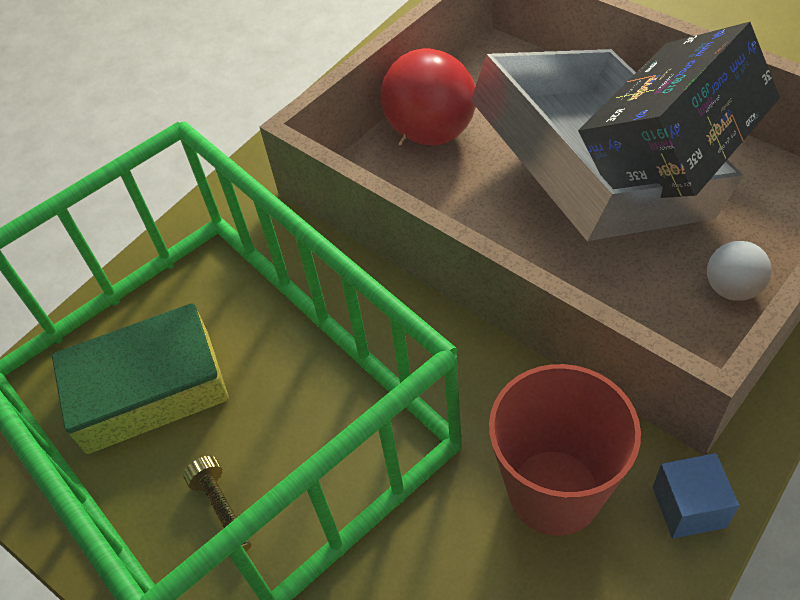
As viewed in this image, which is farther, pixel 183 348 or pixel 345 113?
pixel 345 113

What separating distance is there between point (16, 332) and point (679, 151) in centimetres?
127.5

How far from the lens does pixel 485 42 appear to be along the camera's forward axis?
0.816 m

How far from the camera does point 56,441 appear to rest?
591 mm

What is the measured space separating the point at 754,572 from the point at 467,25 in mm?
820

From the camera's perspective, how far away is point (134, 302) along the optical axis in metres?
0.661

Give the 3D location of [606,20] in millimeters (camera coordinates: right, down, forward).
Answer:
(180, -244, 731)

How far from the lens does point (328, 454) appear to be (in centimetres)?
43.6

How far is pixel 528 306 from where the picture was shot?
0.567 m

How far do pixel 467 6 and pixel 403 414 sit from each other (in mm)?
408

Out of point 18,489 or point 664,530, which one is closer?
point 664,530

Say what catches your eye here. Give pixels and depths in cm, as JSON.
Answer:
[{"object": "block", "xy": [695, 495], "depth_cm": 49.2}, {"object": "cup", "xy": [562, 444], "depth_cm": 54.2}]

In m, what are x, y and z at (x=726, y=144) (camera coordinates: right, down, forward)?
(0.227, -0.108, 0.582)

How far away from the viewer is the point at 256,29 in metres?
1.965

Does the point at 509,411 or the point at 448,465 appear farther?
the point at 448,465

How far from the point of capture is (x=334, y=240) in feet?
2.238

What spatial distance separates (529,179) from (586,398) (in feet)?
0.835

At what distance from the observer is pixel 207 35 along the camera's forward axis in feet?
6.455
